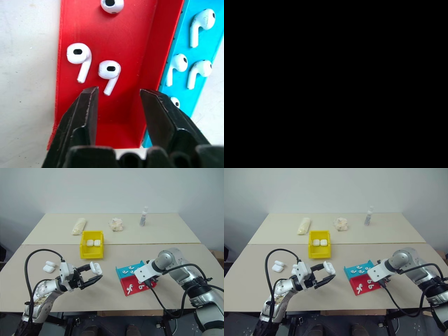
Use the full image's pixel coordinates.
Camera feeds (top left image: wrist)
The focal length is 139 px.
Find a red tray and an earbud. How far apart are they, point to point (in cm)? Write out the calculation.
Red tray: at (70, 21), depth ≈ 9.9 cm
Earbud: at (108, 74), depth ≈ 10.9 cm
Difference in the image plane ≈ 4.6 cm
Depth difference = 10.9 - 9.9 = 1.0 cm
Distance = √(difference in the image plane² + depth difference²) = √(4.6² + 1.0²) = 4.7 cm
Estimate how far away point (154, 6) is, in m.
0.106
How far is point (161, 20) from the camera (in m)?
0.099
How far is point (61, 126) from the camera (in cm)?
6.4
